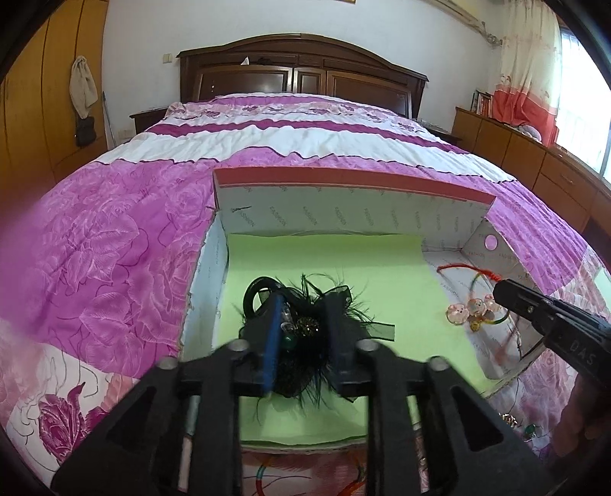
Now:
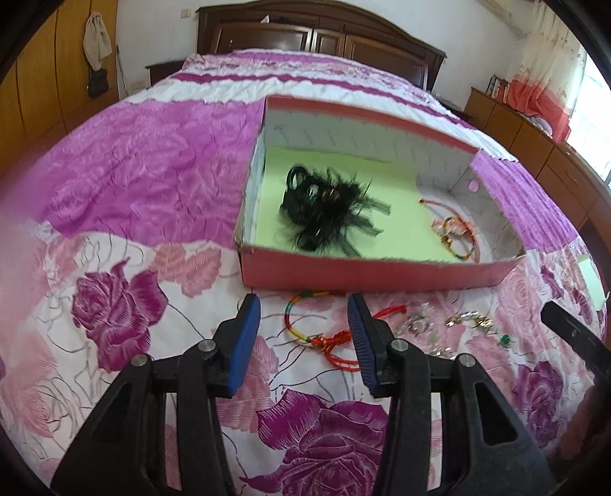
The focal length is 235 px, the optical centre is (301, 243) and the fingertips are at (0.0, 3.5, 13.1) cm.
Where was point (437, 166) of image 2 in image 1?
[447, 228]
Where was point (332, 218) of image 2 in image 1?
[309, 361]
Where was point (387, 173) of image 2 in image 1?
[385, 246]
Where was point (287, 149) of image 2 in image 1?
[254, 235]
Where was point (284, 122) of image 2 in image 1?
[244, 201]
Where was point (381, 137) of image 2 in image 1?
[375, 205]
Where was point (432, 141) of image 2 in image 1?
[441, 199]
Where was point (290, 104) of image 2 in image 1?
[248, 177]
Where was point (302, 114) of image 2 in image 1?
[266, 188]
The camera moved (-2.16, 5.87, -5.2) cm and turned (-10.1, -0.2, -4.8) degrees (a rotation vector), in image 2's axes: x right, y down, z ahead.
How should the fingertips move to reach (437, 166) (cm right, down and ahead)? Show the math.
Same point in image 1: (447, 228)
Lens distortion: too large to triangulate
Estimated depth: about 25.6 cm
Right of the camera: about 17.6 cm
Down from the camera: about -10.0 cm
From the fingertips = (right, down, depth) - fingertips = (17.6, -10.0, 25.6) - (0.0, 3.5, 13.1) = (17.6, -13.5, 12.5) cm
Would closing now pinch that exact spot? no
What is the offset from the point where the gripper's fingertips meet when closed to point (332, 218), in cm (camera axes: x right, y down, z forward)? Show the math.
Same point in image 1: (309, 361)
Lens distortion: too large to triangulate
Estimated depth: about 16.8 cm
Right of the camera = (x - centre x) * depth / focal length = (332 - 301) * 16.8 / 235 = 2.2 cm
Down from the camera = (y - centre y) * depth / focal length = (218 - 243) * 16.8 / 235 = -1.8 cm
From the fingertips = (right, down, depth) - fingertips = (2.2, -1.8, 16.8) - (0.0, 3.5, 13.1) = (2.2, -5.3, 3.7) cm
Would closing now pinch that exact spot? no
